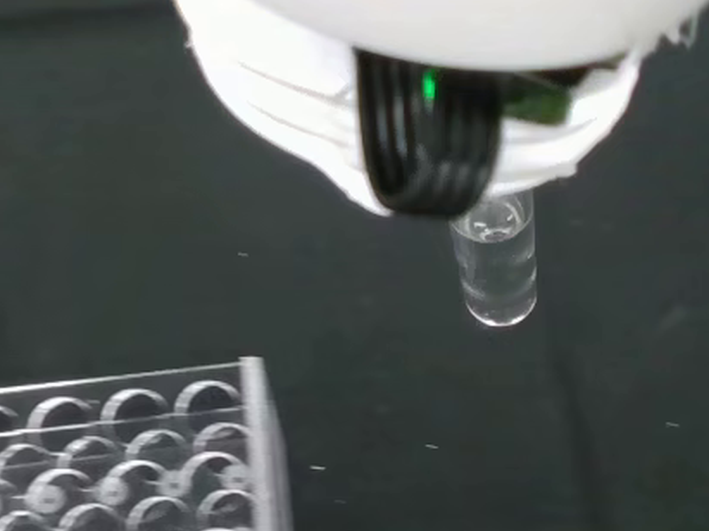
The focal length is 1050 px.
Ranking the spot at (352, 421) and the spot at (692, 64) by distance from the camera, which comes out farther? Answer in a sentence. As for the spot at (352, 421) and the spot at (692, 64), the farther away is the spot at (692, 64).
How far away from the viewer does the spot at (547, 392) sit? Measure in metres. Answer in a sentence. From where the picture was taken, the spot at (547, 392) is about 0.41 m away.
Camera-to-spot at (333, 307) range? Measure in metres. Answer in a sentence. The z-distance from the camera to the spot at (333, 307) is 0.43 m.
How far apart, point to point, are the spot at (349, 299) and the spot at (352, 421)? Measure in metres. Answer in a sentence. The spot at (349, 299) and the spot at (352, 421) are 0.05 m apart.
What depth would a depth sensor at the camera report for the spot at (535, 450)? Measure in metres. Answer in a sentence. The distance between the camera and the spot at (535, 450) comes out to 0.40 m.
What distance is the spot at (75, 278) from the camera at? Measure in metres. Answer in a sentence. The estimated depth of the spot at (75, 278) from the camera is 0.44 m.
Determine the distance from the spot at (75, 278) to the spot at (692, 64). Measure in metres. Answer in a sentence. The distance separating the spot at (75, 278) and the spot at (692, 64) is roughly 0.29 m.
